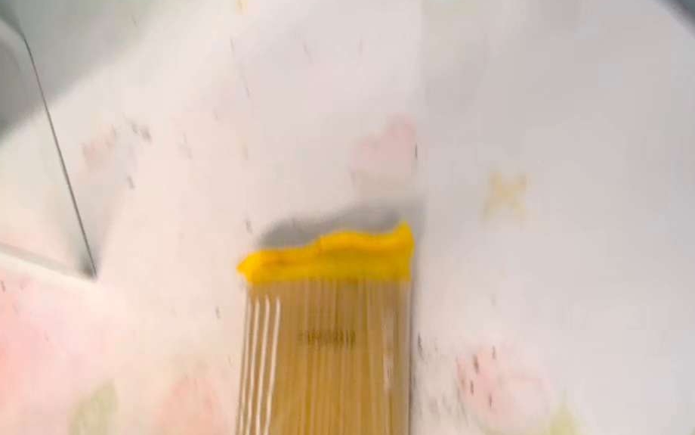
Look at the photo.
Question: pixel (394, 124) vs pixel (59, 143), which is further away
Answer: pixel (59, 143)

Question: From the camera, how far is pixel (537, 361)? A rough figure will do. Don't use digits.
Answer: two hundred forty-two millimetres

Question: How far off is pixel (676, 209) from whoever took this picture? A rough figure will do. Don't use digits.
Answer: two hundred forty-nine millimetres

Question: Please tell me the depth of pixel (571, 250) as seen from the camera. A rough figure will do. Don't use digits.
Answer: two hundred fifty-four millimetres

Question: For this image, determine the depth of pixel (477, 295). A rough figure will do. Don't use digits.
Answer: two hundred fifty-eight millimetres

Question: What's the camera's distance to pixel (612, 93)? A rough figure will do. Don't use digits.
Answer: two hundred seventy-three millimetres

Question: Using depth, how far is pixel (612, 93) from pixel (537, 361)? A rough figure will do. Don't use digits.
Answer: one hundred thirty-four millimetres

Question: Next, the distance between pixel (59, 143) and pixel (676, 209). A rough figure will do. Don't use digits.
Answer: three hundred seventy-seven millimetres

